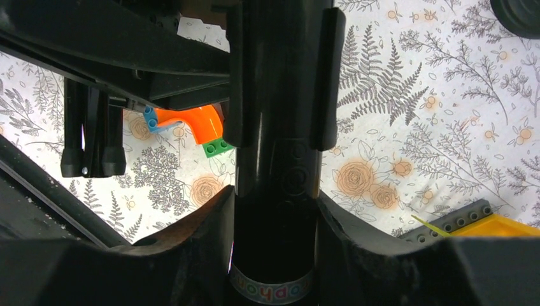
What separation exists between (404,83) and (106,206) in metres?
0.37

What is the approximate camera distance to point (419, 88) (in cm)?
31.1

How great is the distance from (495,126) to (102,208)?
18.44 inches

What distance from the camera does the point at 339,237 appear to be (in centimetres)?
8.1

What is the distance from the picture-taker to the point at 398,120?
12.37 inches

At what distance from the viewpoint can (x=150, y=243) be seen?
0.07m

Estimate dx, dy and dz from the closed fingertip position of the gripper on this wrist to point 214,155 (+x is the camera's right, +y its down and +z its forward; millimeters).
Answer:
(-62, -19, 147)

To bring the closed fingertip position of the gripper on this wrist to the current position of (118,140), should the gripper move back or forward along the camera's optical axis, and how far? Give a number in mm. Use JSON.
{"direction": "forward", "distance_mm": 89}

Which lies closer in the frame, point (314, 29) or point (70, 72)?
point (314, 29)

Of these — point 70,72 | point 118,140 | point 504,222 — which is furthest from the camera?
point 504,222

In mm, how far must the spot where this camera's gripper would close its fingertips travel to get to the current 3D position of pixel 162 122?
180

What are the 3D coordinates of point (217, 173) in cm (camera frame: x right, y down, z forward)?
(-6.4, 2.0, 31.9)

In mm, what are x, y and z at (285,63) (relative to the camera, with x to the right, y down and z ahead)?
(4, -31, 92)

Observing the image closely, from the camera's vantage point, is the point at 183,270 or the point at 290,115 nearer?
the point at 183,270

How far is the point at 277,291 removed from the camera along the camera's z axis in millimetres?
104

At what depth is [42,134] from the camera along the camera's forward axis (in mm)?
316

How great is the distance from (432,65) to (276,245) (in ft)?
1.00

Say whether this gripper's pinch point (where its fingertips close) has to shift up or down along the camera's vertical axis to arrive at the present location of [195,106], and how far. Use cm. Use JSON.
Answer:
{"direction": "up", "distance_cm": 4.7}

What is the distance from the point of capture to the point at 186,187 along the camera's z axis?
321mm

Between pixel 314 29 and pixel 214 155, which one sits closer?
pixel 314 29

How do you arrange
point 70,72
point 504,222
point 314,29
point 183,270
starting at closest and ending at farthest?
point 183,270
point 314,29
point 70,72
point 504,222

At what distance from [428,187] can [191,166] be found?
0.911ft

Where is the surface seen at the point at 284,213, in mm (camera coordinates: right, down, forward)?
(4, 21, 102)

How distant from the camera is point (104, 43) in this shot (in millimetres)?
85

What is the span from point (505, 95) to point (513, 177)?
3.75 inches

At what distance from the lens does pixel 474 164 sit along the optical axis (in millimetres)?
318

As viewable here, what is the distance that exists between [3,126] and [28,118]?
3.1 cm
